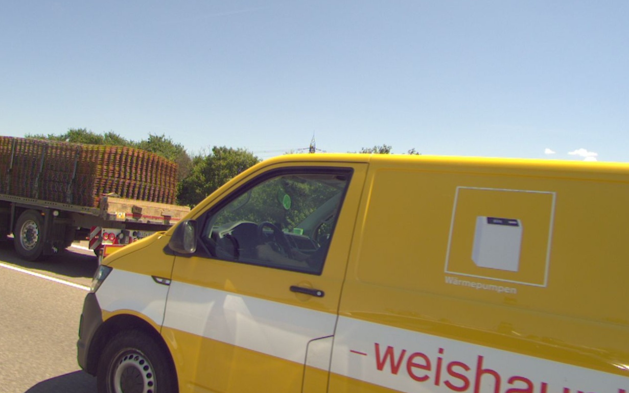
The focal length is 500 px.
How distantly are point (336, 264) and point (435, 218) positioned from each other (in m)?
1.62

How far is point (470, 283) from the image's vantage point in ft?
8.35

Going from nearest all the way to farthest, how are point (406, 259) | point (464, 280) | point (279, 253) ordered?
point (464, 280)
point (279, 253)
point (406, 259)

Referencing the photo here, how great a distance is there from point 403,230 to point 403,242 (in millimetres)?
111

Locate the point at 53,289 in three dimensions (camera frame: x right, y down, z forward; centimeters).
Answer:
(-403, 138, 737)

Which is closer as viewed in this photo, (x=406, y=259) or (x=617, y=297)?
(x=617, y=297)

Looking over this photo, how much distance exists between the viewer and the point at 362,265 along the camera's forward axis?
301 cm

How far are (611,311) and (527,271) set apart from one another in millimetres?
331

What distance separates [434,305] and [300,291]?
0.69 m

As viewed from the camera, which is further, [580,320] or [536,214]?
[536,214]

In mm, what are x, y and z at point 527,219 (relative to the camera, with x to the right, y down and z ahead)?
(943, 103, 2374)

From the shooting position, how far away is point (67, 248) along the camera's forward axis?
918cm

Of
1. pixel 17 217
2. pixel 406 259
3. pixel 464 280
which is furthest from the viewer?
pixel 17 217

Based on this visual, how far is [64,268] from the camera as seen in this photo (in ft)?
30.2

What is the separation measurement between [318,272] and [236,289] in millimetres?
634

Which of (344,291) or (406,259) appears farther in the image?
(406,259)

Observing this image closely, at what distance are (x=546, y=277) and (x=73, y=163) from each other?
29.9 ft

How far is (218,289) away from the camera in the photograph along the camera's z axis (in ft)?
9.59

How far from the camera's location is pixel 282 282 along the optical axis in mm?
2717

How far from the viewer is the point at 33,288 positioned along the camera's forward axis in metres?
7.19

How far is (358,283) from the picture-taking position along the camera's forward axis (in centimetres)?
251

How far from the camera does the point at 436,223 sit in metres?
3.94

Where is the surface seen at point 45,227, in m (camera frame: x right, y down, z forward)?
(-5.36, 0.60, 9.52)
